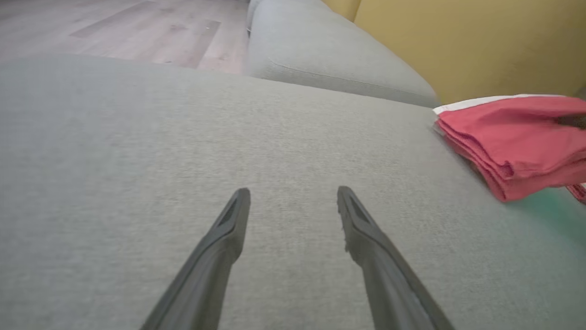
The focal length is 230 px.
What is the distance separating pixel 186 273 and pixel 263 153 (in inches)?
6.16

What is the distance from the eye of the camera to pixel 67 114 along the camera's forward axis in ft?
0.666

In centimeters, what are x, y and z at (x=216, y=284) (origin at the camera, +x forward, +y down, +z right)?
(6.5, 3.6, -2.3)

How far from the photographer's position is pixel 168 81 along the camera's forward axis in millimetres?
289

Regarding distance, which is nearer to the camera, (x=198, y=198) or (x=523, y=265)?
(x=198, y=198)

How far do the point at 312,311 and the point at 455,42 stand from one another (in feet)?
2.941

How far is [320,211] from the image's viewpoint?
0.177 m

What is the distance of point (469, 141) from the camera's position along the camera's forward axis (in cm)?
27.5

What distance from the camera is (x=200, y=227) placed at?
0.486ft

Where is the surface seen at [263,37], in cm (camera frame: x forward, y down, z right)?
(71.6, -40.0, -9.4)

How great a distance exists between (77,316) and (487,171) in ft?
1.208

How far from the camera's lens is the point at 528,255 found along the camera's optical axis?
7.71 inches

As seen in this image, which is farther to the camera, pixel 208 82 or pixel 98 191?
pixel 208 82

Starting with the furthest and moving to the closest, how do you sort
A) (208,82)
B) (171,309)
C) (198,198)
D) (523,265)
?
(208,82) > (523,265) > (198,198) > (171,309)

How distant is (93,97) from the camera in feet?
0.754

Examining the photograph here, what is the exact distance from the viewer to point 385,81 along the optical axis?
0.624 meters

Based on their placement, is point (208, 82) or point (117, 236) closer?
point (117, 236)

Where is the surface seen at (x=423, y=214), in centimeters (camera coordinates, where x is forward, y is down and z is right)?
(20.0, 4.5, 11.7)

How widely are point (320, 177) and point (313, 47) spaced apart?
54.4 cm

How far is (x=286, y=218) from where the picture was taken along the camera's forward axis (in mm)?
167

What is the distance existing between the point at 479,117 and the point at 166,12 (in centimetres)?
242.4

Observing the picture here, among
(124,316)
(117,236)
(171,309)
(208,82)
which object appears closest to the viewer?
(171,309)

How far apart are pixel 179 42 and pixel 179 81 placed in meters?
1.442
